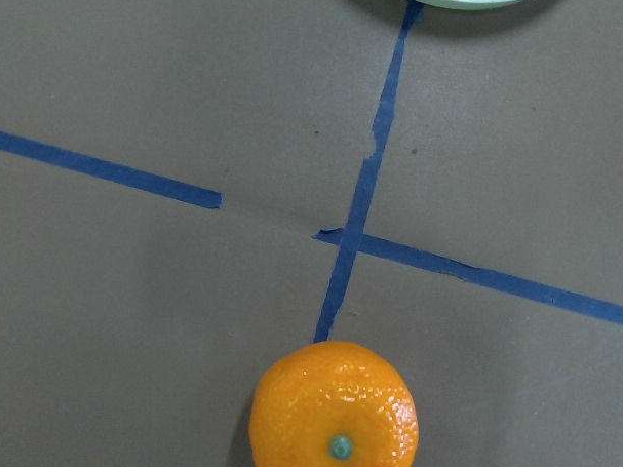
Operator: What's the camera's distance to the orange seen at (x=334, y=413)?
Robot: Roughly 187 millimetres.
Operator: depth of the spot at pixel (x=502, y=187)
Robot: Close to 258 millimetres.
Operator: Estimate how far from the lens the spot at pixel (x=489, y=276) is.
Robot: The depth is 252 millimetres.
Operator: Now find how far the spot at pixel (x=489, y=276) is from the orange seen at (x=334, y=413).
Robot: Roughly 118 millimetres in a straight line.
